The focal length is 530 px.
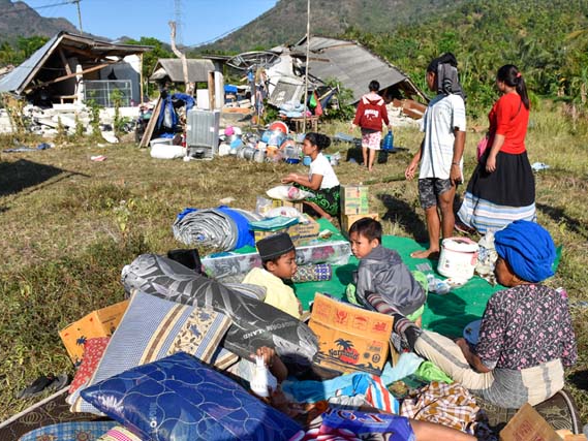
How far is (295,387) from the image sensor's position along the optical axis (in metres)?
3.02

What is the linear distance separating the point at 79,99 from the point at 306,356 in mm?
17294

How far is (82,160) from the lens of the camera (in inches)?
436

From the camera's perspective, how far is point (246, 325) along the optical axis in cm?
308

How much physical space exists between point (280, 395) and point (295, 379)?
0.57m

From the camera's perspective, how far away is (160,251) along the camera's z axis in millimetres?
5166

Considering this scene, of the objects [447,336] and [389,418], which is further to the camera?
[447,336]

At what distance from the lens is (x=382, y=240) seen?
582cm

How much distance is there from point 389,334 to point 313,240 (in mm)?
2474

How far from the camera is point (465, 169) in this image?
379 inches

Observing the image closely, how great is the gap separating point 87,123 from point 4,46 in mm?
33502

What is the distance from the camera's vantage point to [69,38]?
16.9 m

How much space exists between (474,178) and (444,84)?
967 millimetres

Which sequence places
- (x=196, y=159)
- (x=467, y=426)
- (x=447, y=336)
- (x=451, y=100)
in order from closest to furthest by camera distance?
(x=467, y=426)
(x=447, y=336)
(x=451, y=100)
(x=196, y=159)

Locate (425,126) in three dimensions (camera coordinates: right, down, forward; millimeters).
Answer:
(1269, -909, 5110)

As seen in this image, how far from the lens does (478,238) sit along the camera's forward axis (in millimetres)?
5698

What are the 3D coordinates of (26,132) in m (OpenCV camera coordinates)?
(-6.93, -2.28, 13.89)

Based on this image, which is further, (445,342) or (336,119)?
(336,119)

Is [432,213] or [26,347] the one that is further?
[432,213]

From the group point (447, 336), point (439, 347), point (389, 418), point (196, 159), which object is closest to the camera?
point (389, 418)

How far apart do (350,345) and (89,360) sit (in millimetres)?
1519

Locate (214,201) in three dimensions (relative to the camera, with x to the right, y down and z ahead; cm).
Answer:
(-111, -26, 746)

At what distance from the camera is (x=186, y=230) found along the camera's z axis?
5557mm
